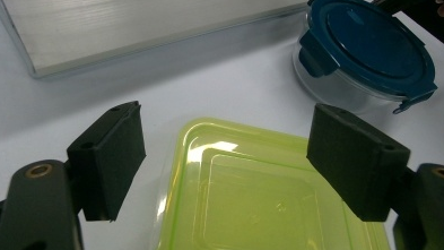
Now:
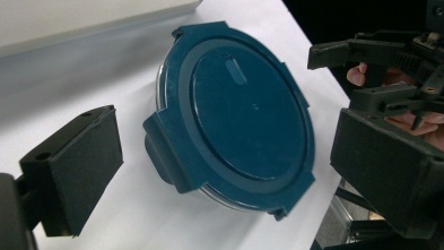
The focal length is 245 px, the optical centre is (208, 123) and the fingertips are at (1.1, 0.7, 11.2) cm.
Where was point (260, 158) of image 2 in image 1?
[390, 64]
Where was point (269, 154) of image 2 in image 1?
[396, 62]
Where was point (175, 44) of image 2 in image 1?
[312, 3]
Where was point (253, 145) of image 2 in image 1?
[382, 57]
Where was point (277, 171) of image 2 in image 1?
[406, 72]
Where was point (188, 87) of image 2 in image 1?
[325, 24]
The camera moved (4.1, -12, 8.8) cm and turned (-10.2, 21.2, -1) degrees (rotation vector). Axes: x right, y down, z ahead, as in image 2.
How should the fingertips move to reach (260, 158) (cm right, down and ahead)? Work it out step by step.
Same point in image 1: (390, 64)
Lens distortion: small
Without the rotation = (390, 64) rotated by (10.2, -21.2, 1) degrees = (282, 32)
Parallax in y = 32 - 158 = -126 px
Pixels from centre = 32 - 123 = -91 px
Depth = (focal length * move down - pixels from centre * move ahead) / parallax = (245 * (-12) - (-91) * 8.8) / (-126) = (-2940 - (-800.8)) / (-126) = -2139.2 / (-126) = 17.0 cm
Right of the camera = (x - centre x) * depth / focal length = (260 - 208) * 17.0 / 245 = 3.6 cm
Down from the camera = (y - centre y) * depth / focal length = (158 - 123) * 17.0 / 245 = 2.4 cm
From the fingertips = (right, down, depth) - fingertips = (3.6, 2.4, 17.0) - (1.1, 0.7, 11.2) = (2.5, 1.7, 5.8) cm
Would the fingertips close on that exact spot? no
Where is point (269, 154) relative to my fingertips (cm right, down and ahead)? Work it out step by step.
Same point in image 1: (396, 62)
Lens distortion: small
Without the rotation = (396, 62) rotated by (10.2, -21.2, 1) degrees = (287, 31)
Parallax in y = 31 - 154 = -123 px
Pixels from centre = 31 - 123 = -92 px
Depth = (focal length * move down - pixels from centre * move ahead) / parallax = (245 * (-12) - (-92) * 8.8) / (-123) = (-2940 - (-809.6)) / (-123) = -2130.4 / (-123) = 17.3 cm
Right of the camera = (x - centre x) * depth / focal length = (269 - 208) * 17.3 / 245 = 4.3 cm
Down from the camera = (y - centre y) * depth / focal length = (154 - 123) * 17.3 / 245 = 2.2 cm
From the fingertips = (right, down, depth) - fingertips = (4.3, 2.2, 17.3) - (1.1, 0.7, 11.2) = (3.2, 1.5, 6.1) cm
Would the fingertips close on that exact spot? no
